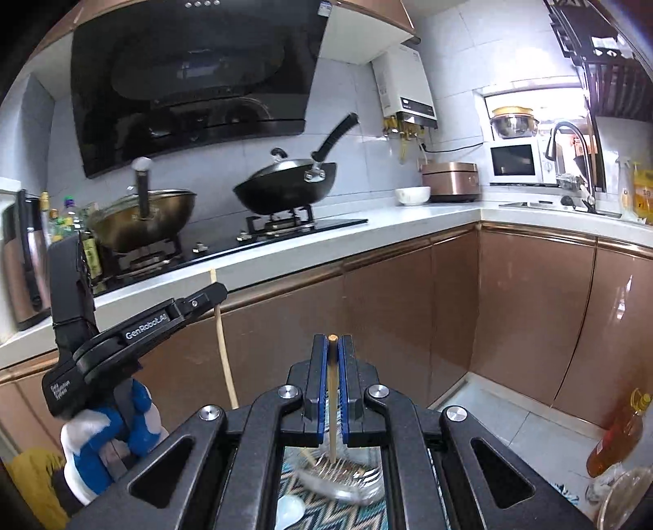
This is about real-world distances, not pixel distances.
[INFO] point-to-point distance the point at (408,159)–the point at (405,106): 33.0 centimetres.
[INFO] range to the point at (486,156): 109.3 centimetres.
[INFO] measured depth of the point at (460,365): 91.2 centimetres.
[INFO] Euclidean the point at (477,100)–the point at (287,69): 108.8 centimetres.
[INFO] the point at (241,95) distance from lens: 66.4 centimetres.
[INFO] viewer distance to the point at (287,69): 64.9 centimetres.
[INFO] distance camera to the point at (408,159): 130.1 centimetres.
